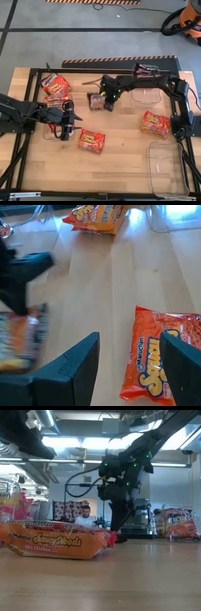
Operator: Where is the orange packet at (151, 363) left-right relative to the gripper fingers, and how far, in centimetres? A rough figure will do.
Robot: 4 right
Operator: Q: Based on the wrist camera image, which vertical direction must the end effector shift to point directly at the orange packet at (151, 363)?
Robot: down
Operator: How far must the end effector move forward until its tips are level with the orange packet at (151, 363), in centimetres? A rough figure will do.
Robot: 10
